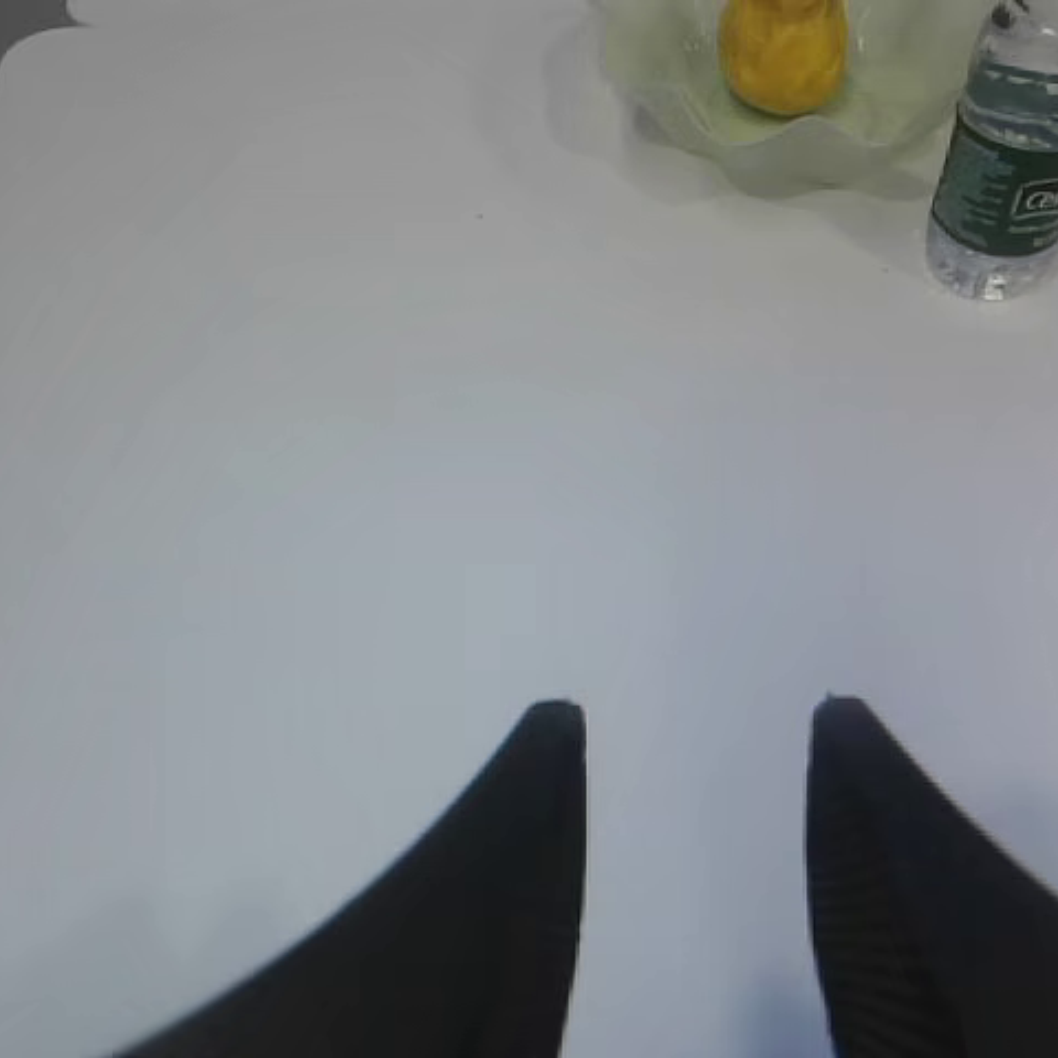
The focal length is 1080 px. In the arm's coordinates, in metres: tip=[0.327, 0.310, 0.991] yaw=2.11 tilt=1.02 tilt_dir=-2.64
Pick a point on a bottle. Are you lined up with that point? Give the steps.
Bottle: pixel (1052, 56)
Going straight down, the gripper lands: below the picture
Error right in the picture ≈ 0.143 m
Error up in the picture ≈ 0.334 m
Picture right, in the arm's axes = (cos(yaw), sin(yaw)) = (cos(2.11), sin(2.11)) = (-0.513, 0.858)
Picture up, in the arm's axes = (-sin(yaw), cos(yaw)) = (-0.858, -0.513)
Move = error right × picture right + error up × picture up = 0.143 × (-0.513, 0.858) + 0.334 × (-0.858, -0.513) = (-0.360, -0.049) m
Target = tip + move = (0.327, 0.310) + (-0.360, -0.049) = (-0.033, 0.261) m
Length of the move = √((-0.360)² + (-0.049)²) = 0.363 m
Lined up (within 0.02 m)? 0.363 ≥ 0.02, so no
